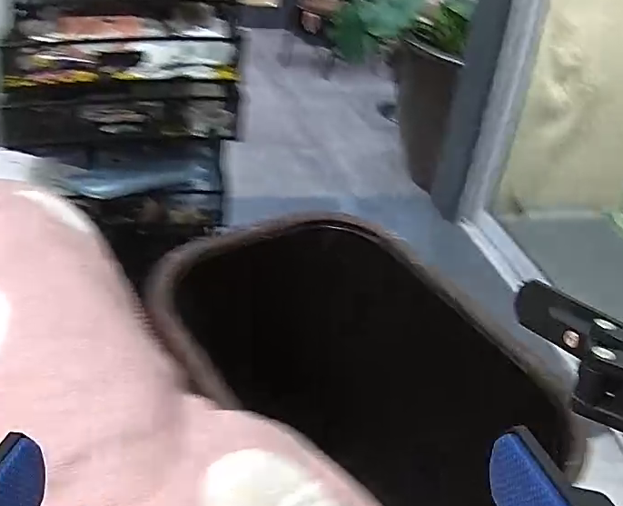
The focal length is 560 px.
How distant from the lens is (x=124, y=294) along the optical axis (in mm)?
356

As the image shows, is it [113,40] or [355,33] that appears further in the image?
[355,33]

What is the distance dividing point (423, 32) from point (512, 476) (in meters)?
2.226

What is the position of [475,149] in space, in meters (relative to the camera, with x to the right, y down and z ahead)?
(0.516, -0.325, 1.682)

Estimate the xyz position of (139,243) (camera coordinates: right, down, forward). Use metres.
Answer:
(-0.253, -0.015, 0.796)

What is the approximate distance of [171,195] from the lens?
0.801m

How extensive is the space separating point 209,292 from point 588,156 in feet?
5.680

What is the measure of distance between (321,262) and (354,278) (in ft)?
0.104

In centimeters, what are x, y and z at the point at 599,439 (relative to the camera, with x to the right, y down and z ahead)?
(67.7, 41.9, 112.0)

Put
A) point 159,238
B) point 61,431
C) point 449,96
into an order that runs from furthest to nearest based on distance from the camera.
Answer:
point 449,96, point 159,238, point 61,431

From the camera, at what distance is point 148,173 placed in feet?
2.651

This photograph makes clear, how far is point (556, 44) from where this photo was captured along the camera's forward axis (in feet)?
4.820

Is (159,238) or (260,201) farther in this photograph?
(260,201)

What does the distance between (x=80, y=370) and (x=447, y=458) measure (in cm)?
33.0

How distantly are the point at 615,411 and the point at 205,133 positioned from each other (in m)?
0.664

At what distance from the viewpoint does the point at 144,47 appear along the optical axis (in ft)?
2.190

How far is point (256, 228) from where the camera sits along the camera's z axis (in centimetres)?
45.0

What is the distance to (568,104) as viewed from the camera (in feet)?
5.278

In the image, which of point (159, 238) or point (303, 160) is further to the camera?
point (303, 160)

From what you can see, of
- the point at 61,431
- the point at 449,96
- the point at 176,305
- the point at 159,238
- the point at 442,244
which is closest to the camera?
the point at 61,431

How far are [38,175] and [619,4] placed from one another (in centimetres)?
167.9

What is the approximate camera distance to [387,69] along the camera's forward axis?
371.1 cm

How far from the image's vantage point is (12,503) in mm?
86
